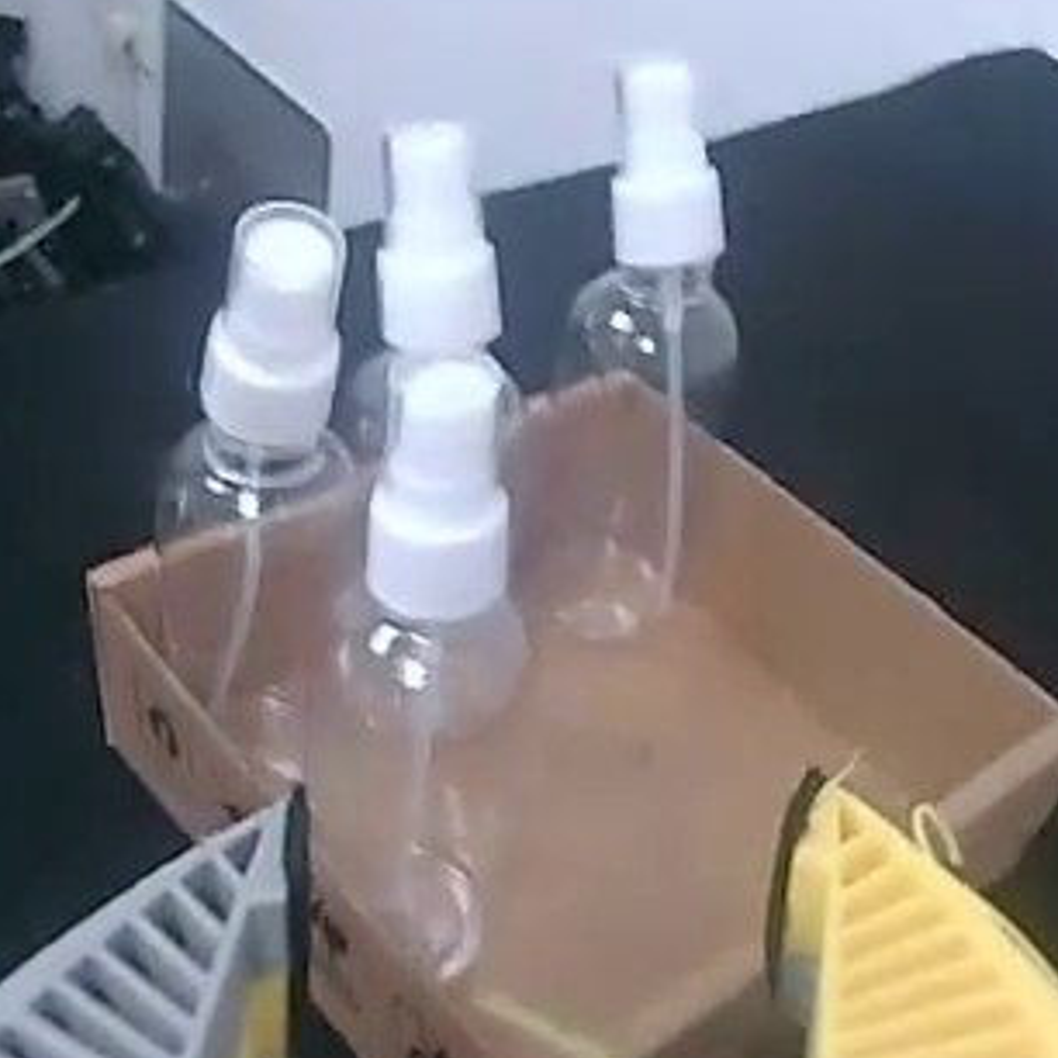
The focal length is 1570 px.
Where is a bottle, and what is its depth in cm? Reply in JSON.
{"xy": [648, 319], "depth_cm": 34.5}
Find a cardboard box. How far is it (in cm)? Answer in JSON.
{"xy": [672, 741], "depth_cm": 37.7}
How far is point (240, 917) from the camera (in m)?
0.112
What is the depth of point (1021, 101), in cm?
67.7
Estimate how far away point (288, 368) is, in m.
0.272
